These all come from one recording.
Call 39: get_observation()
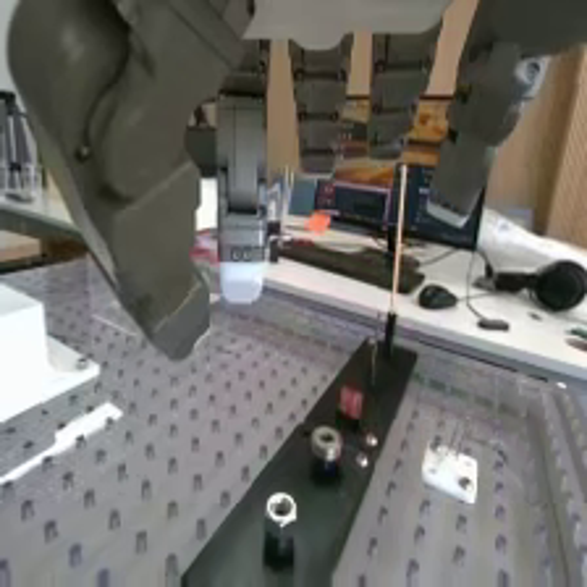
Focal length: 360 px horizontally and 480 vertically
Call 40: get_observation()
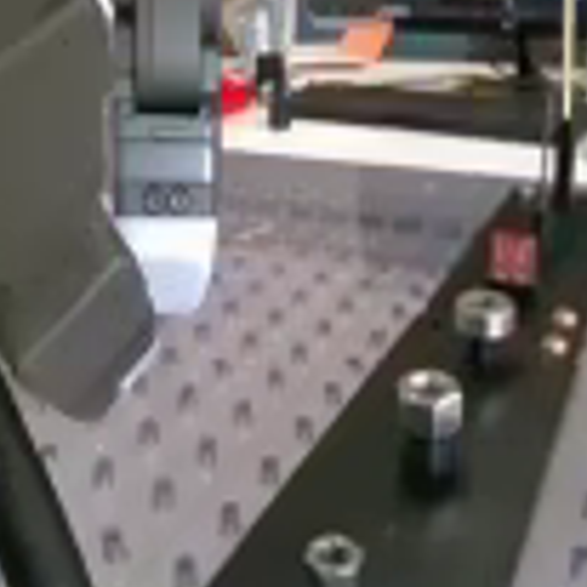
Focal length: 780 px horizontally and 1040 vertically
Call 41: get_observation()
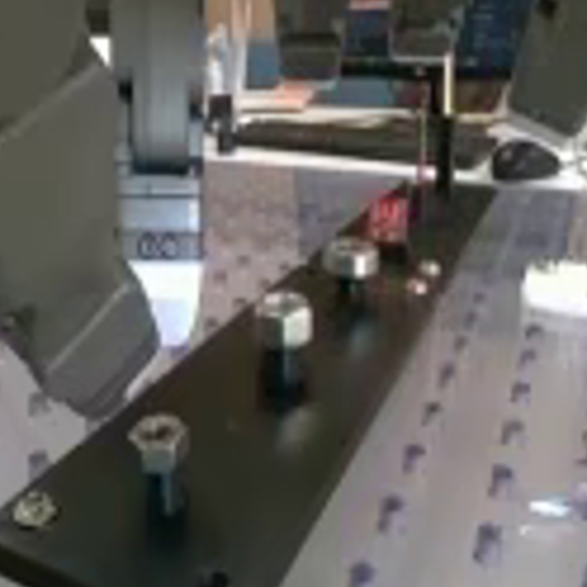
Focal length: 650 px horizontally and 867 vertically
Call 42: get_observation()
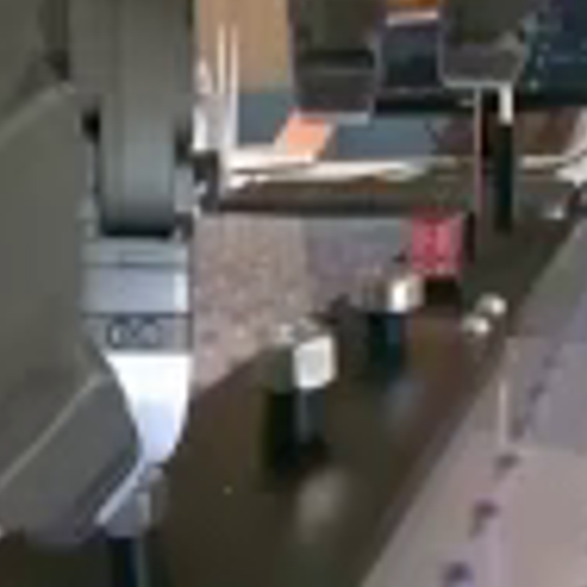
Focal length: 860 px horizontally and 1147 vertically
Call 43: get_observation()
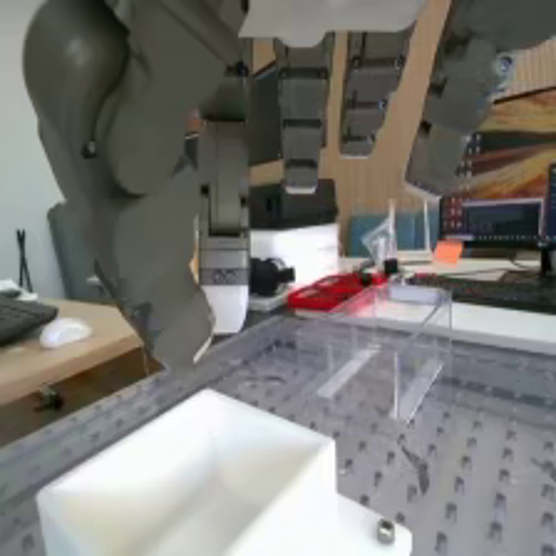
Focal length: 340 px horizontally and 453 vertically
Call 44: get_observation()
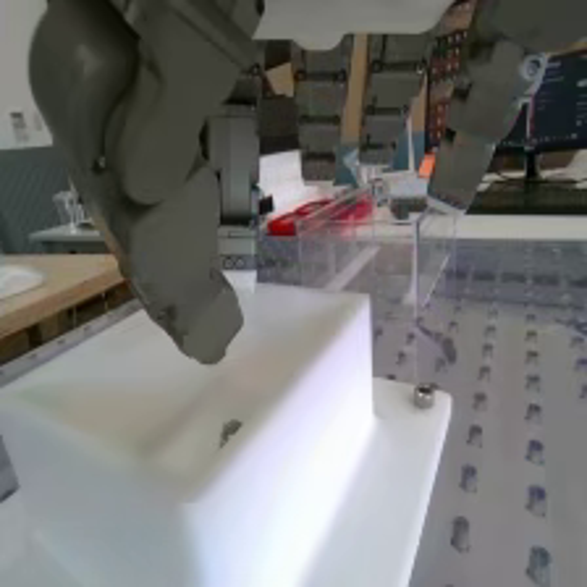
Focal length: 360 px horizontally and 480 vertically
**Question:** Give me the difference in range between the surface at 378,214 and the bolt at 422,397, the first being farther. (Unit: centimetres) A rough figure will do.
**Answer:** That's about 24 centimetres.

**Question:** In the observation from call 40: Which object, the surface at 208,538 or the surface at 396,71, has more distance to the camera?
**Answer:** the surface at 396,71

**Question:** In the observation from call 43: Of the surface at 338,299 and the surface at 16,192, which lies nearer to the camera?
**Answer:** That's the surface at 338,299.

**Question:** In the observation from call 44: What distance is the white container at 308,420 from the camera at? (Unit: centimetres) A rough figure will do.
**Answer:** I'd estimate 12 centimetres.

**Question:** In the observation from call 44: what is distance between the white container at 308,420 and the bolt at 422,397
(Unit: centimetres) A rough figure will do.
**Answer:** I'd say 9 centimetres.

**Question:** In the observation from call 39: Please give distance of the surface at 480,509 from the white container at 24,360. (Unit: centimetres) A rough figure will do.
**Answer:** It comes to 39 centimetres.

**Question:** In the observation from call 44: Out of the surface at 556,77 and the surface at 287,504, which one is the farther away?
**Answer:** The surface at 556,77 sits farther back.

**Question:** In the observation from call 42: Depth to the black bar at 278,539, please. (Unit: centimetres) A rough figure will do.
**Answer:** Close to 16 centimetres.

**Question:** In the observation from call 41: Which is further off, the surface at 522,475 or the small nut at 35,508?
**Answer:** The surface at 522,475, I'd say.

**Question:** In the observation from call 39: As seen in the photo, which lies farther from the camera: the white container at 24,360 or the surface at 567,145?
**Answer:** The surface at 567,145 is farther.

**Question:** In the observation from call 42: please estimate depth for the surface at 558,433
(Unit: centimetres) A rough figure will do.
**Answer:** Looks like 22 centimetres.

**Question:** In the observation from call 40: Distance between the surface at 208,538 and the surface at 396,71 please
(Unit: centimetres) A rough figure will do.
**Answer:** About 128 centimetres, straight-line.

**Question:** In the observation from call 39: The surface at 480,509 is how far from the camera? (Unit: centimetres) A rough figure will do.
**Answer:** About 26 centimetres from the camera.

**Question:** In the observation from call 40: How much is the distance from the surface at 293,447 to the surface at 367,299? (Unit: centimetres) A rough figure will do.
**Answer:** approx 12 centimetres

